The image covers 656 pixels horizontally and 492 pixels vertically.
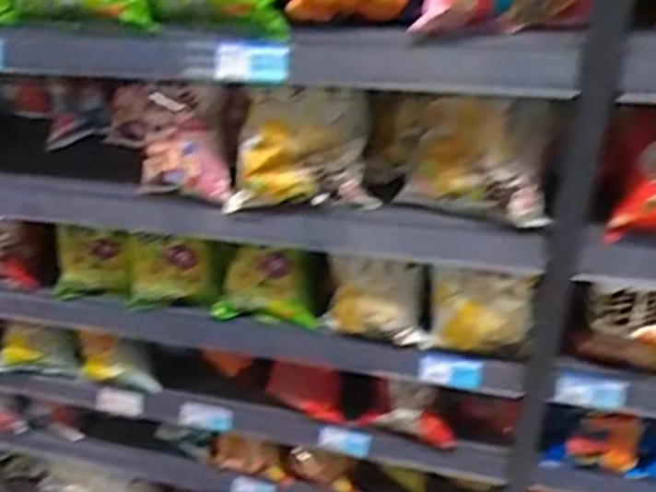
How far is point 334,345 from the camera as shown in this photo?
99.1cm

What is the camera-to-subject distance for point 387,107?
826 millimetres

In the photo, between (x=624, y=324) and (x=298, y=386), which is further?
(x=298, y=386)

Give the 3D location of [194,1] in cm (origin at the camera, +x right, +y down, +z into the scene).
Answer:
(-14.6, -26.8, 72.3)

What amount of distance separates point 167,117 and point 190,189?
94 millimetres

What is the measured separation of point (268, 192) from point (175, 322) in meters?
0.372

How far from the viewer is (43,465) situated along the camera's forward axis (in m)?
1.508

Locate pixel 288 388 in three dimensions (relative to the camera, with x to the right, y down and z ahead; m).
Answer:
(-0.066, 0.240, 1.111)

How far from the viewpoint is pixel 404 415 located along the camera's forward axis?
1.029 meters

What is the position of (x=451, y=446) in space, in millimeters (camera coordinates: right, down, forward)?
(195, 315, 1035)

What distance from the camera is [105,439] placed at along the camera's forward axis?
4.682ft

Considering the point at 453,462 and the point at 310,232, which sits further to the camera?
the point at 453,462

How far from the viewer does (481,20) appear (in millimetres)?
629

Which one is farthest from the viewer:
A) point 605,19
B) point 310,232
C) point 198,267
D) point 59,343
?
point 59,343

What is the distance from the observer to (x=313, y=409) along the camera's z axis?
1094 mm

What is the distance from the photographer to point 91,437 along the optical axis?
1442 mm

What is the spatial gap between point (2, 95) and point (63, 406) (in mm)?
675

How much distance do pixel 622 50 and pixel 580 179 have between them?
136 mm

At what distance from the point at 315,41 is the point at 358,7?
5.8 centimetres

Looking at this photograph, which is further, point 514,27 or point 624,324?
point 624,324

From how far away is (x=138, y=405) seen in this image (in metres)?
1.248

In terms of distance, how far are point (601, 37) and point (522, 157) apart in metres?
0.157

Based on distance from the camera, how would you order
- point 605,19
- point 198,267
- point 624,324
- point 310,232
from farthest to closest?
point 198,267, point 310,232, point 624,324, point 605,19
